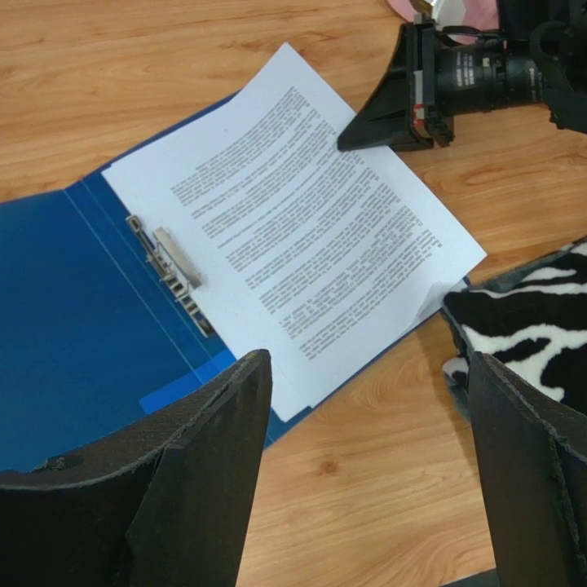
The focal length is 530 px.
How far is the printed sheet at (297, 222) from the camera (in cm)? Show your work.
Actual size ≈ 30.5 cm
Endpoints: (214, 109), (389, 346)
Size in pixels = √((389 - 214)² + (346 - 109)²) = 295 px
Distance from the camera = focal length · actual size / size in pixels = 530 · 30.5 / 295 = 54.8 cm
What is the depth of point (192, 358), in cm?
46.9
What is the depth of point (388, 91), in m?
0.476
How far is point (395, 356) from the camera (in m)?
0.491
